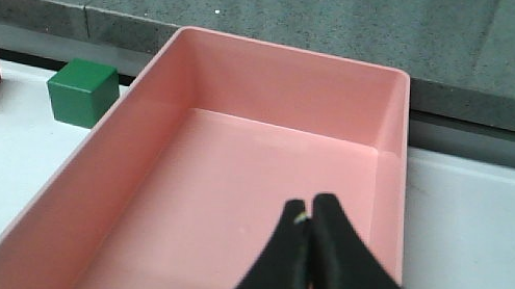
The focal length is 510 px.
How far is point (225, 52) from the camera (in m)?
0.52
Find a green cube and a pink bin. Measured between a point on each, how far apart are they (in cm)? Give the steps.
Green cube: at (83, 89), depth ~ 49.9 cm
Pink bin: at (152, 221), depth ~ 43.4 cm
Difference across the image ~ 14.3 cm
Depth difference = 49.9 - 43.4 = 6.5 cm
Distance = sqrt(difference across the image**2 + depth difference**2) = sqrt(14.3**2 + 6.5**2) = 15.7 cm
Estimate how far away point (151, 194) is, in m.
0.46
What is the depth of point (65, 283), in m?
0.37
